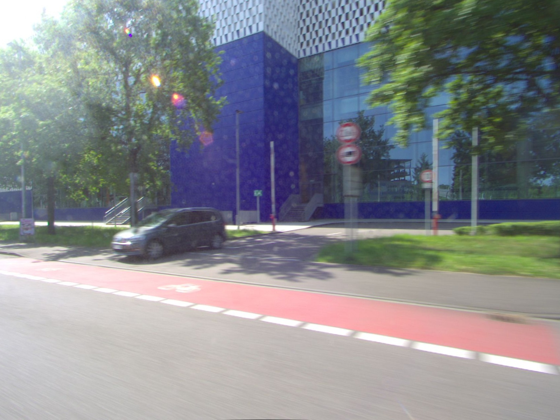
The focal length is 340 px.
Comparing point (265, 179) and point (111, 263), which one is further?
point (265, 179)

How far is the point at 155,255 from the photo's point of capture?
37.2ft

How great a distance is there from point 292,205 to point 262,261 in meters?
26.0

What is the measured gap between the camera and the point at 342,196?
180 ft

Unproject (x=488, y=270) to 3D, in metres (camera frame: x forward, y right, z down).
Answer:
(8.04, 4.75, 1.33)

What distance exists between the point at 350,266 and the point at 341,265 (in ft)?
0.82

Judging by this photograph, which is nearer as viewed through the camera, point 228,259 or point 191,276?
point 191,276

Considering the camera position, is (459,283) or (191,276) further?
(191,276)

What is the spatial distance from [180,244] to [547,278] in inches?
403

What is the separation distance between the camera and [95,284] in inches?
300

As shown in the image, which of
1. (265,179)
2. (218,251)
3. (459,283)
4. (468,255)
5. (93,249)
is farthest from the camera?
(265,179)

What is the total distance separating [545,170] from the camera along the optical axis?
39.8 metres

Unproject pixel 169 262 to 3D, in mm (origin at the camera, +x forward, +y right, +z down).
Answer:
(10784, -3543, 1612)

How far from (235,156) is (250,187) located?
342cm

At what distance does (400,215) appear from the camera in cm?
3263

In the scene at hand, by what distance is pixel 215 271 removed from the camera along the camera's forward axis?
30.4 feet

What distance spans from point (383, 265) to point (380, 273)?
0.88m

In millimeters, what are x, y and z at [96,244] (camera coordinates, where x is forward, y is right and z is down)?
(15380, -8425, 1496)

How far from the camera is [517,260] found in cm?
950

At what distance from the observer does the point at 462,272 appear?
322 inches

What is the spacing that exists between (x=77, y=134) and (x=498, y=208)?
3094cm

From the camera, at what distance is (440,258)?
31.4ft

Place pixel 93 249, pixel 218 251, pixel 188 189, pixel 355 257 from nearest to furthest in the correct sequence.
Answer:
1. pixel 355 257
2. pixel 218 251
3. pixel 93 249
4. pixel 188 189
